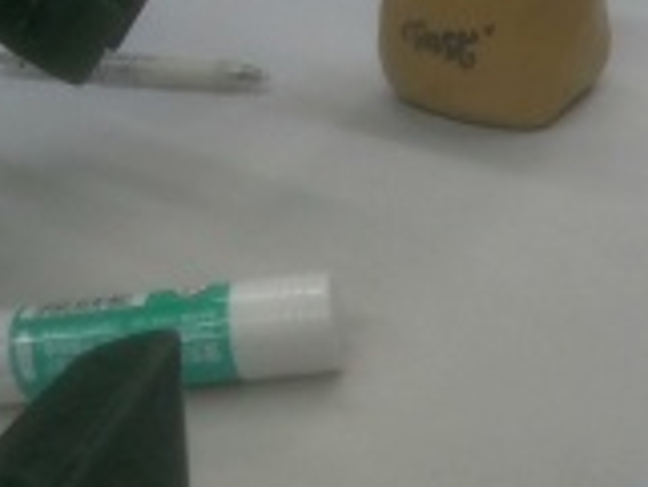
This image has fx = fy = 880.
i need the depth for the surface at (629, 26)
Use a full sentence. Answer: The surface at (629, 26) sits 383 mm from the camera.
The surface at (239, 396) closer than 500 mm to the lens? Answer: Yes
Is the surface at (456, 323) located more distant from the camera compared to the surface at (26, 114)? Answer: No
Which one is less deep in the scene, the surface at (191, 328) or the surface at (279, 26)? Use a full sentence. Answer: In the depth comparison of the surface at (191, 328) and the surface at (279, 26), the closer one is the surface at (191, 328).
What distance is the surface at (549, 384) from the camera at? Use a full sentence. Answer: Seen from the camera, the surface at (549, 384) lies at a depth of 214 mm.
